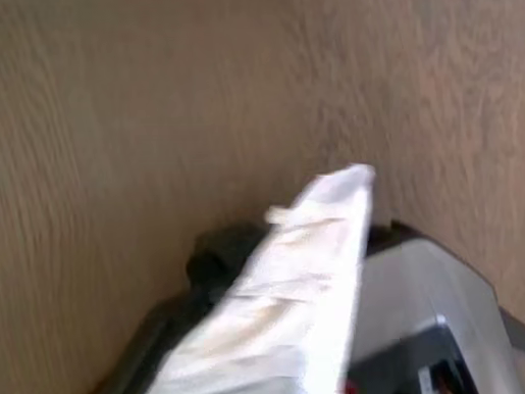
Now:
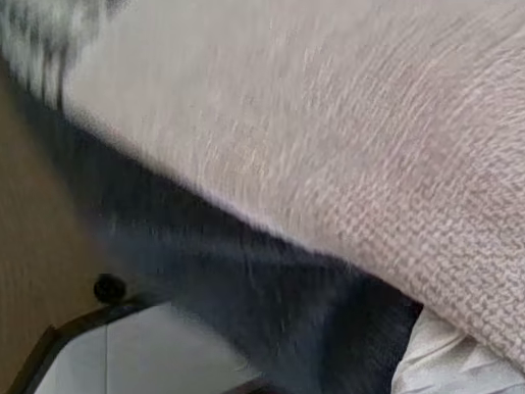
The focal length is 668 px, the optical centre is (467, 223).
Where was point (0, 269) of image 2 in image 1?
[65, 221]
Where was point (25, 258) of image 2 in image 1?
[89, 211]
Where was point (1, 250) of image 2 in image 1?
[66, 202]
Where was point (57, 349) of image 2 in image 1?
[168, 330]
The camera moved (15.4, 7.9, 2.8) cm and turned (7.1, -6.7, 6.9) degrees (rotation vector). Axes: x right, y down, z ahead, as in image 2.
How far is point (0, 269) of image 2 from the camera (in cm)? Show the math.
Same point in image 1: (65, 221)
Lens distortion: too large to triangulate
Depth: about 65.8 cm
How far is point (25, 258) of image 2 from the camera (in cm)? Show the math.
Same point in image 1: (89, 211)
Lens distortion: small
With the camera's turn undone = (89, 211) rotated by (-7.1, 6.7, -6.9) degrees = (189, 331)
Parallax in x = 189 - 25 = 164 px
Pixels from centre = 189 - 467 = -278 px
Depth = (focal length * move right - pixels from centre * move ahead) / parallax = (668 * 15.4 - (-278) * 2.8) / 164 = (10287.2 - (-778.4)) / 164 = 11065.6 / 164 = 67.5 cm
